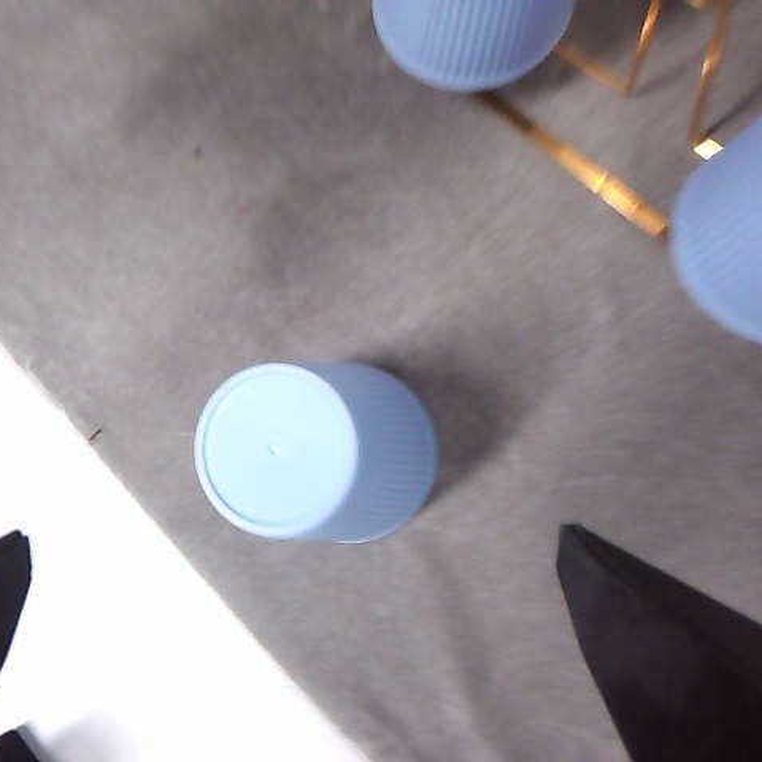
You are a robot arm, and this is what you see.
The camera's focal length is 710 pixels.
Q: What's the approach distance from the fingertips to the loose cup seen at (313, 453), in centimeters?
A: roughly 9.8 cm
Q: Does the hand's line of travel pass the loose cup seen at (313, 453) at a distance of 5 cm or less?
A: yes
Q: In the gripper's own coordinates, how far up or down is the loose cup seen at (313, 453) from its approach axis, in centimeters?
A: 3.2 cm down
